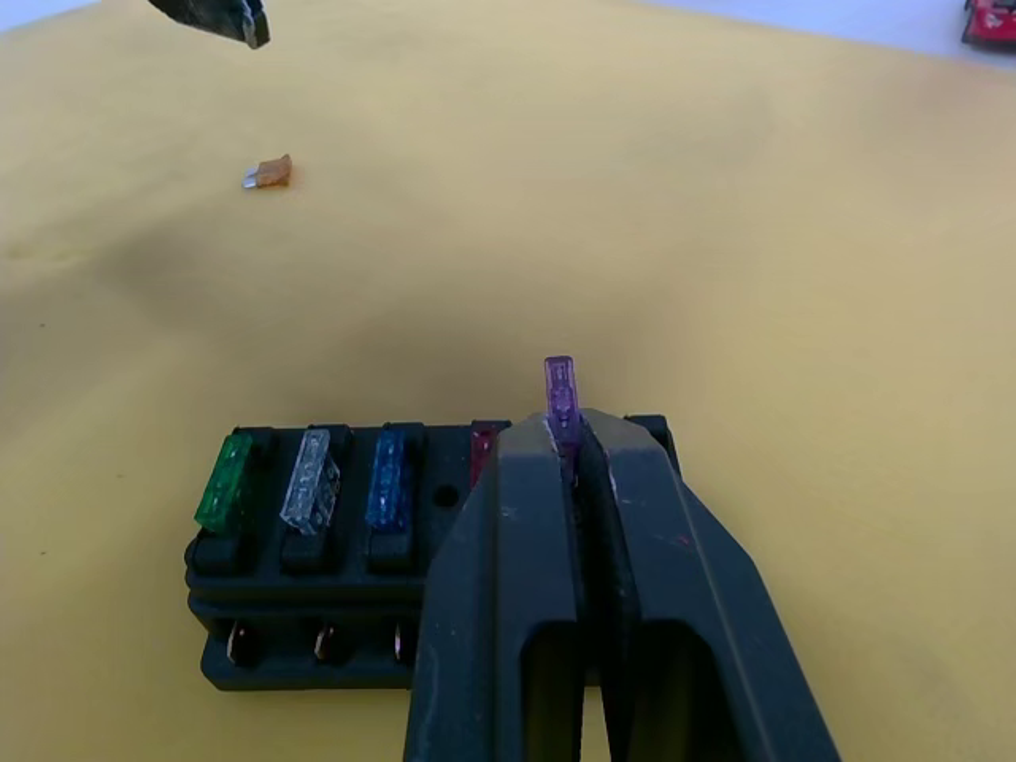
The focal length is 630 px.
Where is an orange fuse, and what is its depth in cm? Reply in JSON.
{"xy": [269, 173], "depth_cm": 25.9}
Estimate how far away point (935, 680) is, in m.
0.122
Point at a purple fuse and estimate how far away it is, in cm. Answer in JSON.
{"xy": [562, 391], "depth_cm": 10.1}
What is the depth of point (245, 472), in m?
0.128
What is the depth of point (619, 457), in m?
0.075
